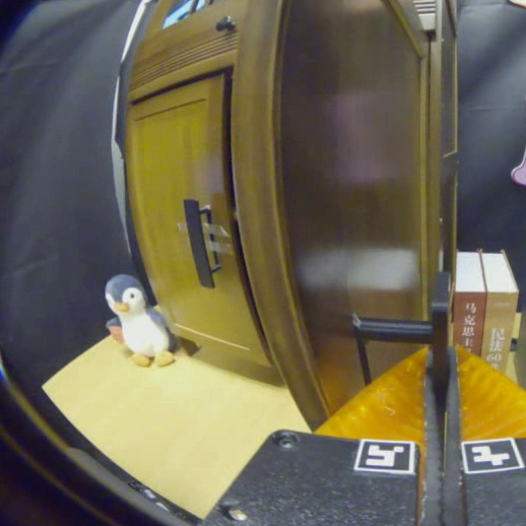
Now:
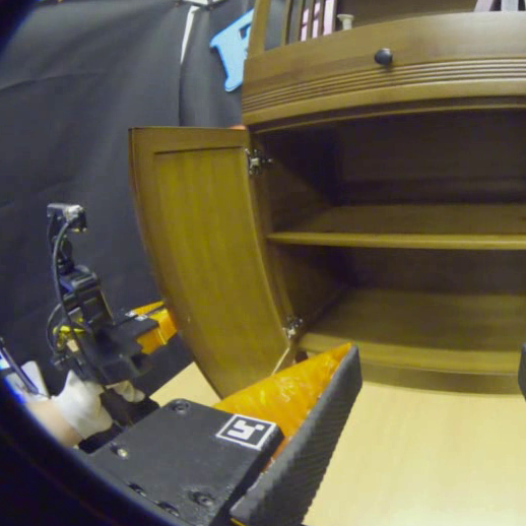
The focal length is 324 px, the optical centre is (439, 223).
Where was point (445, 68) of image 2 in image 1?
hidden
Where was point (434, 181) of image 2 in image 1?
hidden
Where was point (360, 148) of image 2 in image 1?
hidden
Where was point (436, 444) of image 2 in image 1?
hidden
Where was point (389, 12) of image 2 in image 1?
out of view
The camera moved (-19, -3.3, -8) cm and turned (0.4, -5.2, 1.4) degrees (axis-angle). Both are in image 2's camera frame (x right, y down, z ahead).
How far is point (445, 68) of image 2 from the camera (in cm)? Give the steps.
Match in image 1: hidden, so can't triangulate
Depth by eye ≈ 39.0 cm
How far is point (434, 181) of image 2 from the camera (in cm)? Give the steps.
Match in image 1: hidden, so can't triangulate
Depth by eye ≈ 78.9 cm
